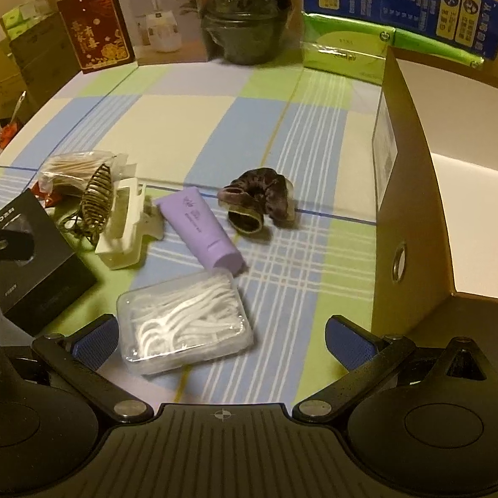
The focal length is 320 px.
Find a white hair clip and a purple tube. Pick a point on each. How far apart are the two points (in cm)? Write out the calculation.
White hair clip: pixel (124, 226), depth ~ 25.2 cm
Purple tube: pixel (202, 230), depth ~ 24.1 cm
Difference across the image ~ 6.6 cm
Depth difference = 25.2 - 24.1 = 1.1 cm
Straight-line distance = sqrt(difference across the image**2 + depth difference**2) = sqrt(6.6**2 + 1.1**2) = 6.7 cm
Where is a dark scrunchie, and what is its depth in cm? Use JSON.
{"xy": [257, 203], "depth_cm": 23.9}
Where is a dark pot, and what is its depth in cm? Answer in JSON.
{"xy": [244, 22], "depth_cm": 35.9}
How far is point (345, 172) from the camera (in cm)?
28.9
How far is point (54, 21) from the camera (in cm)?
93.3
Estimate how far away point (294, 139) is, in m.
0.324
